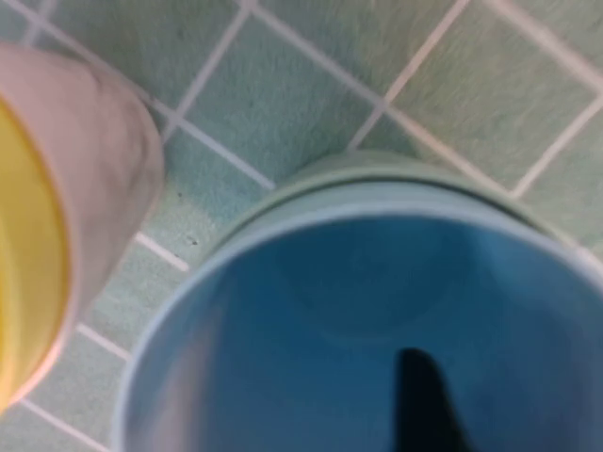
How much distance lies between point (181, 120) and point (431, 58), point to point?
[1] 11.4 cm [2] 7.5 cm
2

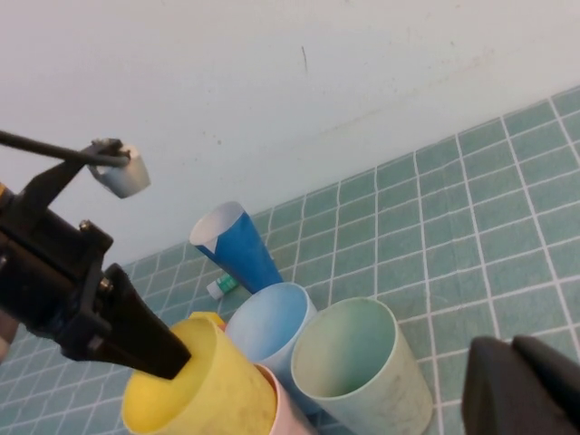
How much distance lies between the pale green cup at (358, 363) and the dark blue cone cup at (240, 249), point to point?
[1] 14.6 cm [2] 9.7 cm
1

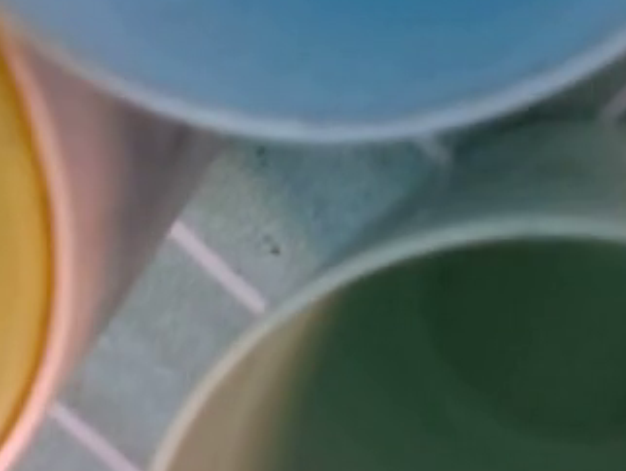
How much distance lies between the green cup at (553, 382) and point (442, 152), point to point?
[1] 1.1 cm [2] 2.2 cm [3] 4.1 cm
3

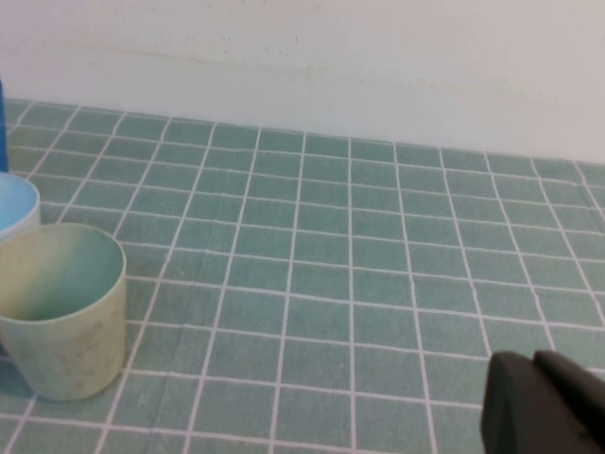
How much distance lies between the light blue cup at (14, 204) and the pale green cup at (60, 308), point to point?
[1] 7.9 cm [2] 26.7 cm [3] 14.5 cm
1

